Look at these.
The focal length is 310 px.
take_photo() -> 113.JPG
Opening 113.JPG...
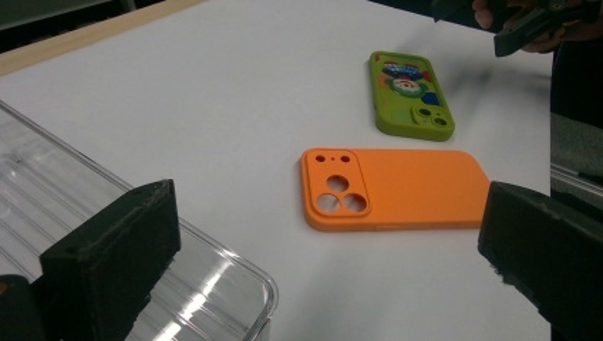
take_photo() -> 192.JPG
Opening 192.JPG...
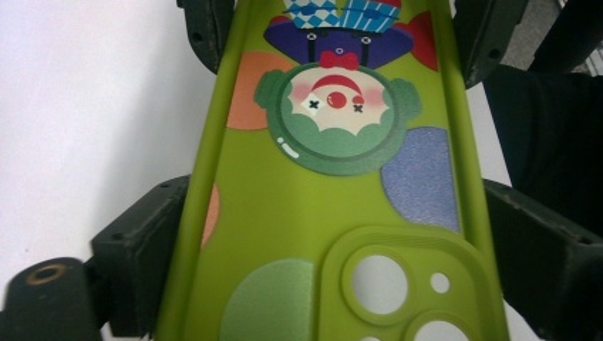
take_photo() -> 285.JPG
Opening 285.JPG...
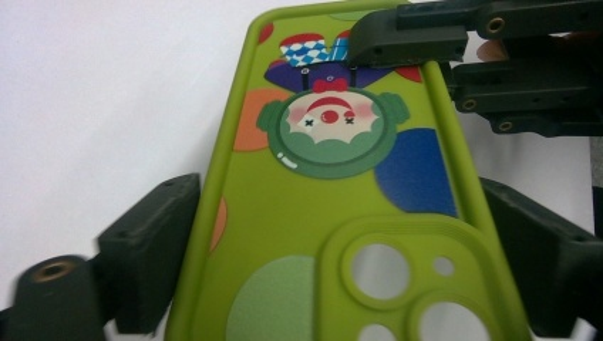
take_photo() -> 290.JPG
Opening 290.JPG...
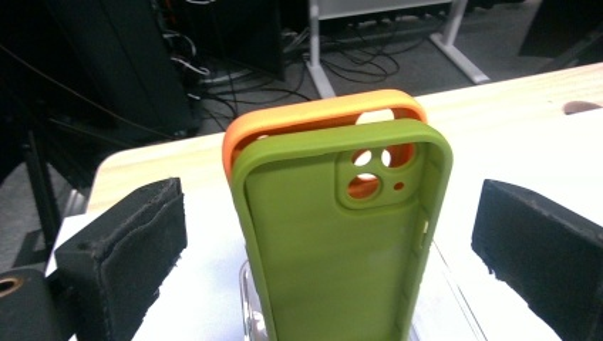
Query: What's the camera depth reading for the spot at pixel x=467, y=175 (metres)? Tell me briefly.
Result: The spot at pixel x=467, y=175 sits 0.276 m from the camera.
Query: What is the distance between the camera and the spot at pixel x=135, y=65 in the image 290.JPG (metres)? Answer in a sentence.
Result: The distance between the lens and the spot at pixel x=135, y=65 in the image 290.JPG is 1.058 m.
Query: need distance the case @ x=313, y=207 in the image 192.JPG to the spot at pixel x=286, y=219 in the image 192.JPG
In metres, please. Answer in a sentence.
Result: The Euclidean distance from the case @ x=313, y=207 in the image 192.JPG to the spot at pixel x=286, y=219 in the image 192.JPG measures 0.007 m.
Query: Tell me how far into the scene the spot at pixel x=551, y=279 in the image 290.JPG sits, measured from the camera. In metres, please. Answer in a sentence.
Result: The depth of the spot at pixel x=551, y=279 in the image 290.JPG is 0.069 m.
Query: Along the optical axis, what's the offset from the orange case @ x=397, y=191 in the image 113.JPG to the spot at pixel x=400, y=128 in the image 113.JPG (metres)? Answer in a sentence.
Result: With the orange case @ x=397, y=191 in the image 113.JPG set to zero depth, the spot at pixel x=400, y=128 in the image 113.JPG sits at 0.058 m.
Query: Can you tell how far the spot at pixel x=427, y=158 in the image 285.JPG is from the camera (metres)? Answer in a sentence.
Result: Measured from the camera, the spot at pixel x=427, y=158 in the image 285.JPG is 0.081 m away.
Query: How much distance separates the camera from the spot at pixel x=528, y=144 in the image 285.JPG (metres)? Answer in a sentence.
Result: Along the camera's viewing axis, the spot at pixel x=528, y=144 in the image 285.JPG is 0.219 m out.
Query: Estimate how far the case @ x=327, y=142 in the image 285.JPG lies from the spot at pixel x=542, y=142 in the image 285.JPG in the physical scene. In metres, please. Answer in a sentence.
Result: In the real scene, the spot at pixel x=542, y=142 in the image 285.JPG and the case @ x=327, y=142 in the image 285.JPG are separated by 0.214 m, point to point.
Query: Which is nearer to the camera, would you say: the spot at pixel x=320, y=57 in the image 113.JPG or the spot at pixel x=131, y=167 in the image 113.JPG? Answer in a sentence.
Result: Depth-wise, of the spot at pixel x=320, y=57 in the image 113.JPG and the spot at pixel x=131, y=167 in the image 113.JPG, the nearer is the spot at pixel x=131, y=167 in the image 113.JPG.
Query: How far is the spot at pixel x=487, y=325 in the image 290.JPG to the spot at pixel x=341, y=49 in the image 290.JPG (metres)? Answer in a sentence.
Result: The real-world distance between the spot at pixel x=487, y=325 in the image 290.JPG and the spot at pixel x=341, y=49 in the image 290.JPG is approximately 1.756 m.
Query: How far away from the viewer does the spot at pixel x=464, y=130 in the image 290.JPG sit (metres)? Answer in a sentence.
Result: Measured from the camera, the spot at pixel x=464, y=130 in the image 290.JPG is 0.342 m away.
